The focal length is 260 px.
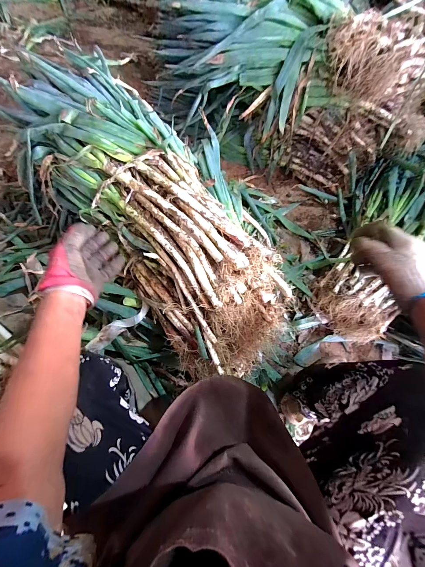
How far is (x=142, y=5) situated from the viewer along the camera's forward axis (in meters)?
1.593

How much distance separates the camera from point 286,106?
92.1cm

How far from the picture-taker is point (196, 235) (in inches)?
20.32

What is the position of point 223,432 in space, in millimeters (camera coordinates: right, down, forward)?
(21, 286, 480)

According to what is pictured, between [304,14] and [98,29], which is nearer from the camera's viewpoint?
[304,14]

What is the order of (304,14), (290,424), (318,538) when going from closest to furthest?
(318,538)
(290,424)
(304,14)

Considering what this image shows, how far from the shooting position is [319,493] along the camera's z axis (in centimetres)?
38.4

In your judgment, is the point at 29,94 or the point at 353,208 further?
the point at 353,208

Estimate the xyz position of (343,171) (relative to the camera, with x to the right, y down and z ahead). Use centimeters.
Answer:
(51.2, -43.6, 102.9)

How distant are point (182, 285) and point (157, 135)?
13.22 inches

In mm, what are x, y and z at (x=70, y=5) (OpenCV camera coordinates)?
(-849, -1653, 1553)

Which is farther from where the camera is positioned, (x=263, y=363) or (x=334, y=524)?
(x=263, y=363)

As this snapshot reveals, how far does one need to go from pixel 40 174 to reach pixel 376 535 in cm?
93.1

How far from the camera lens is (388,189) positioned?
97.8 cm

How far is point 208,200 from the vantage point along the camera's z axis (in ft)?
1.897

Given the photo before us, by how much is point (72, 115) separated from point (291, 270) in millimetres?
759

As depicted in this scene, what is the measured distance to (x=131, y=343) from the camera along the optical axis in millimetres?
659

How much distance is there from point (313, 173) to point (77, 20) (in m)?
1.694

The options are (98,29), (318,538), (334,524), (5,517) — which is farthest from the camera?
(98,29)

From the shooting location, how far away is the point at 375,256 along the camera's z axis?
36.5cm

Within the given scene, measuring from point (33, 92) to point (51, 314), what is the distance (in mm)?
568

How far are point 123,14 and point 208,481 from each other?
235.1 cm

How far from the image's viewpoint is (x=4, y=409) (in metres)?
0.273
